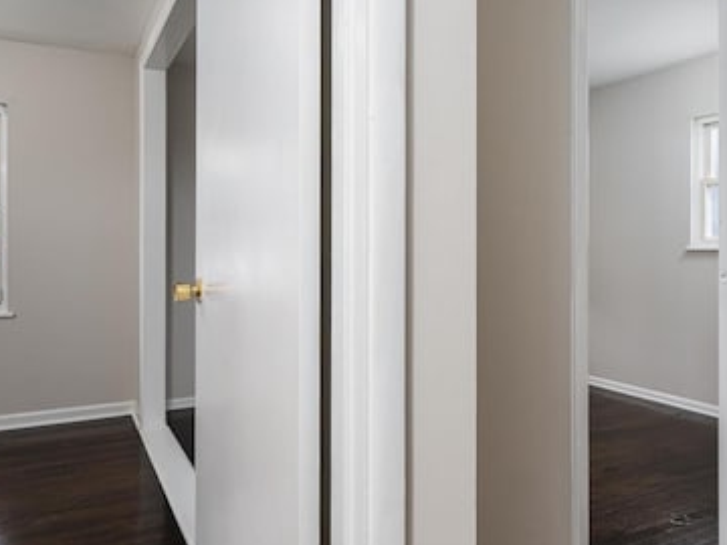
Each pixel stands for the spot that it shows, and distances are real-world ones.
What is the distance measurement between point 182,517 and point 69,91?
2738mm

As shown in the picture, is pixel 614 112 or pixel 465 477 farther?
pixel 614 112

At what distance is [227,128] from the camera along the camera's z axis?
4.35 ft

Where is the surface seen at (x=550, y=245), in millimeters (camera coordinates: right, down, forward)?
(470, -71, 1434)

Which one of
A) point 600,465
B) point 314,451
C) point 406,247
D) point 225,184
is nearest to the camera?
point 406,247

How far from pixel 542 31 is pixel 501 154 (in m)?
0.34

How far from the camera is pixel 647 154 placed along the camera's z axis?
13.8 feet

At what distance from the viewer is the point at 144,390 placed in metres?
3.33

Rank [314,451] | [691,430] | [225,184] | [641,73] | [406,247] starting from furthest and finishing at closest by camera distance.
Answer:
[641,73]
[691,430]
[225,184]
[314,451]
[406,247]

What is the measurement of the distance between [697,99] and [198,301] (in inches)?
147

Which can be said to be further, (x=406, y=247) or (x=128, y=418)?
(x=128, y=418)

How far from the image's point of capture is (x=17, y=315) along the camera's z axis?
11.6ft

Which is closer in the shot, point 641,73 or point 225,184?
point 225,184

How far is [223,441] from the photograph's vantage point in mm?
1366

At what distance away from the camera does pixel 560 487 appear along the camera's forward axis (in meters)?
1.46

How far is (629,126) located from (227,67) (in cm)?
387

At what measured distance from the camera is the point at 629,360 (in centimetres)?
439

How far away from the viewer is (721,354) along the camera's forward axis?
193 centimetres

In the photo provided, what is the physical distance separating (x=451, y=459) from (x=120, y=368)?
3526 mm

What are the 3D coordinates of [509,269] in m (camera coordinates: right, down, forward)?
(0.35, -0.01, 1.37)

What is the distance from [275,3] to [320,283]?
1.68 feet

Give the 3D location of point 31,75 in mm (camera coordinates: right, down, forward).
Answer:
(-2059, -1227, 3491)

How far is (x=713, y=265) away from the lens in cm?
376
